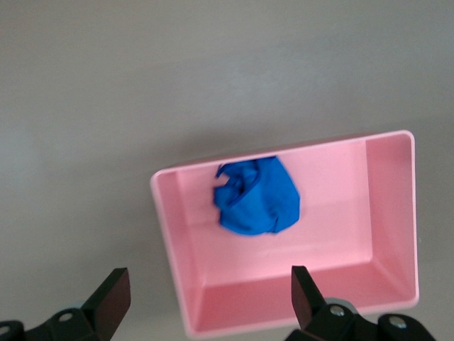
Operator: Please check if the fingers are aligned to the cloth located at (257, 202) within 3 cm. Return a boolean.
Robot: False
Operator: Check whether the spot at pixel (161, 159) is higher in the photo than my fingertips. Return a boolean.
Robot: True.
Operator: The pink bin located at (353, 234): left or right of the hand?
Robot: Right.
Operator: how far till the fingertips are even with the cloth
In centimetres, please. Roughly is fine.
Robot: 22 cm.
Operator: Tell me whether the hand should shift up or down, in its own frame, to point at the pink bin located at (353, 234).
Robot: Down.
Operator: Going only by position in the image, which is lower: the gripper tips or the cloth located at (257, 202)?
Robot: The gripper tips.
